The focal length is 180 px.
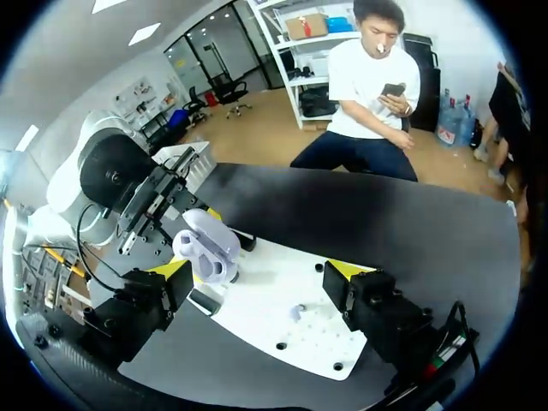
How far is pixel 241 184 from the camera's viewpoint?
42.9 centimetres

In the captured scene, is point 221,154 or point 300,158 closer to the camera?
point 300,158

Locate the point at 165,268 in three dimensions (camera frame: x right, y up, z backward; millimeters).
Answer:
(-54, -38, -84)

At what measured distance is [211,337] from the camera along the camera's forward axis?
0.709 ft

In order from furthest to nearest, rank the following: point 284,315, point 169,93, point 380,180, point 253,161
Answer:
point 169,93 → point 253,161 → point 380,180 → point 284,315

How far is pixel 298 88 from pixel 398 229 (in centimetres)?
204.3

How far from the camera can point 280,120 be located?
2261 mm

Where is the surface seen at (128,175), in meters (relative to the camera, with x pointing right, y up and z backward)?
(-0.124, 0.022, -0.130)

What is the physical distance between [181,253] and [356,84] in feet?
2.970

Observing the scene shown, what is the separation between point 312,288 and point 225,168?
0.393 metres

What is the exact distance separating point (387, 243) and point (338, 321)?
13.3cm

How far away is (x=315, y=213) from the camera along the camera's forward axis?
0.304 metres

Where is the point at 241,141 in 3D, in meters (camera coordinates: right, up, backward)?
(-0.295, 0.743, -2.235)

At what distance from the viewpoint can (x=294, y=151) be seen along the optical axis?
1704 millimetres

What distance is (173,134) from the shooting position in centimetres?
200.4

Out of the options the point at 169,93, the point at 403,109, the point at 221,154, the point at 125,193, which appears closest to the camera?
the point at 125,193

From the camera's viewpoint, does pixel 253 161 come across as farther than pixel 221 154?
No

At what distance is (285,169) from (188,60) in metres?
4.923

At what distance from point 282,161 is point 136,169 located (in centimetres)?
160.3

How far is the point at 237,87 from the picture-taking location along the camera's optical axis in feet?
10.428

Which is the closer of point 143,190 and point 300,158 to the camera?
point 143,190

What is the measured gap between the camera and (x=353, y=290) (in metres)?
0.068

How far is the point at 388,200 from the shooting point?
261 millimetres
